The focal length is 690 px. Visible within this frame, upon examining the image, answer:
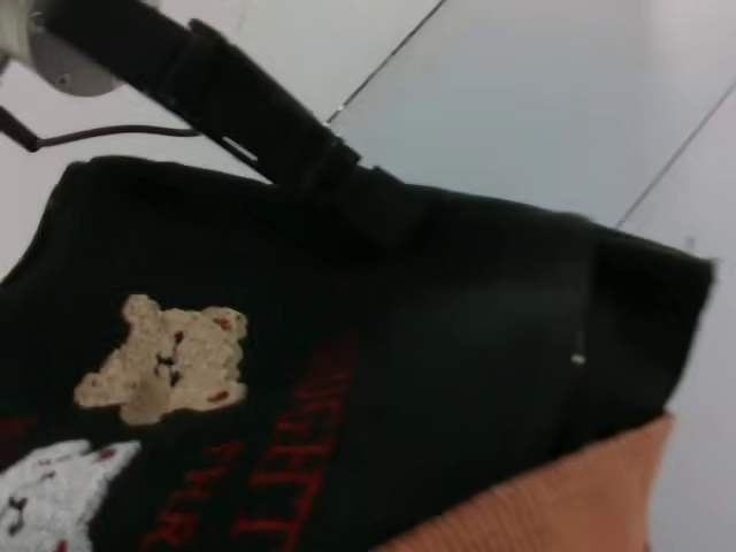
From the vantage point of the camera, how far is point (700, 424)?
0.512 meters

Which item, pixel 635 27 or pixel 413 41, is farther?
pixel 413 41

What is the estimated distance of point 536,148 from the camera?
72.1 centimetres

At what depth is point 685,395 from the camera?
0.529 metres

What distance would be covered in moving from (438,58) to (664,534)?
59.9 centimetres

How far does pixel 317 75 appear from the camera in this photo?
0.840 meters

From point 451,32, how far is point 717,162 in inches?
15.22

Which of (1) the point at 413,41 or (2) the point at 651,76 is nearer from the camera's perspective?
(2) the point at 651,76

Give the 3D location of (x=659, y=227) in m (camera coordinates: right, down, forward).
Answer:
(0.249, -0.044, 0.616)

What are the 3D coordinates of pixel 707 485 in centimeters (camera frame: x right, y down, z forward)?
(23.1, 14.5, 48.9)

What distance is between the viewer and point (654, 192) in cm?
63.8

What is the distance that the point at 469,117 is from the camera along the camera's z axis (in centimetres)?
78.6

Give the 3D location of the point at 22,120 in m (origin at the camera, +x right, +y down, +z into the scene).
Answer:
(-0.337, -0.150, 0.671)

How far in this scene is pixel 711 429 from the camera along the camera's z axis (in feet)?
1.666

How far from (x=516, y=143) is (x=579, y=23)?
0.176 metres

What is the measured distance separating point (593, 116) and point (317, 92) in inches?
12.91

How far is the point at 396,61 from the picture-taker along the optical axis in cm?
89.3

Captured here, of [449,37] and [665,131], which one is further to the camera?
[449,37]

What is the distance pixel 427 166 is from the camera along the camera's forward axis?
0.772 m

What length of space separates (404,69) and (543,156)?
25.6cm

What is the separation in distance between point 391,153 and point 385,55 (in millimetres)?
165
